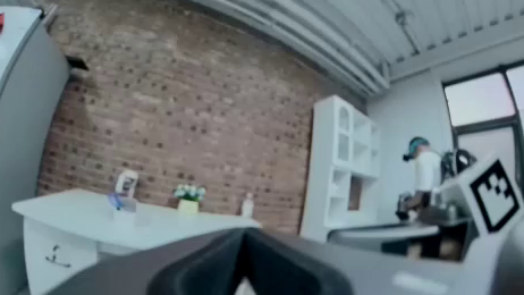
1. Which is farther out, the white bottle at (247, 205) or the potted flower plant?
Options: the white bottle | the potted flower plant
the white bottle
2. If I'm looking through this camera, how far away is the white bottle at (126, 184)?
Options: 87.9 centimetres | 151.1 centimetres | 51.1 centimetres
87.9 centimetres
